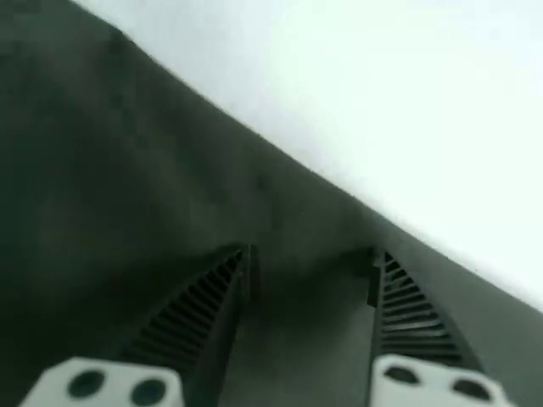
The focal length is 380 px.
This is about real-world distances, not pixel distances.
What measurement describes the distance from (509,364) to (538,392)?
16 mm

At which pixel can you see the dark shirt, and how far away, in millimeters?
[127, 169], 146 millimeters

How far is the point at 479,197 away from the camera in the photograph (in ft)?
0.497

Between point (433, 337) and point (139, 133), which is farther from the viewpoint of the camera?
point (139, 133)

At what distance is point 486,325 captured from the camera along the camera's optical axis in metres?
0.145

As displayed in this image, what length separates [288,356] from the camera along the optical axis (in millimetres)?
143

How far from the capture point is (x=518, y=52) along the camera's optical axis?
0.514 ft

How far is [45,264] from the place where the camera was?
0.140m

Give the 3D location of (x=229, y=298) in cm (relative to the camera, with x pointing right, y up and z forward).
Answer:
(-1.0, -2.8, 10.8)

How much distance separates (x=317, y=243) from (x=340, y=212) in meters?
0.015

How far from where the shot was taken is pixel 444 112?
0.154 m

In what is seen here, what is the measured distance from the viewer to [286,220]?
14.7 centimetres

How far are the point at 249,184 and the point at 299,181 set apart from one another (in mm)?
19

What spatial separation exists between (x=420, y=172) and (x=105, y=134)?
0.122 meters

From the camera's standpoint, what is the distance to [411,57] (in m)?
0.155

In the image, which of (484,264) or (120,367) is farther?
(484,264)

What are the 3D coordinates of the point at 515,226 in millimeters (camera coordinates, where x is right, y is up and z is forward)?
(97, -11, 151)
